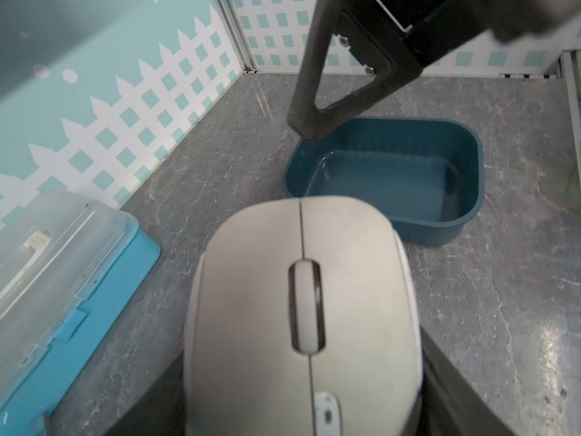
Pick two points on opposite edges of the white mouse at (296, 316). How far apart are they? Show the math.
Actual size: about 5.3 cm
Edge pixels: (187, 316), (416, 316)
Apparent size = 416 - 187 = 229 px
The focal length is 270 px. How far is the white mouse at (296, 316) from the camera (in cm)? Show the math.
Depth = focal length * actual size / apparent size = 270 * 5.3 / 229 = 6.2 cm
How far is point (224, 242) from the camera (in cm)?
6.7
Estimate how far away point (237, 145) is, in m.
0.55
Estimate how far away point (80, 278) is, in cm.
32.5
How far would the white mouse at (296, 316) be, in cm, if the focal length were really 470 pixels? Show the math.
Depth = focal length * actual size / apparent size = 470 * 5.3 / 229 = 10.9 cm
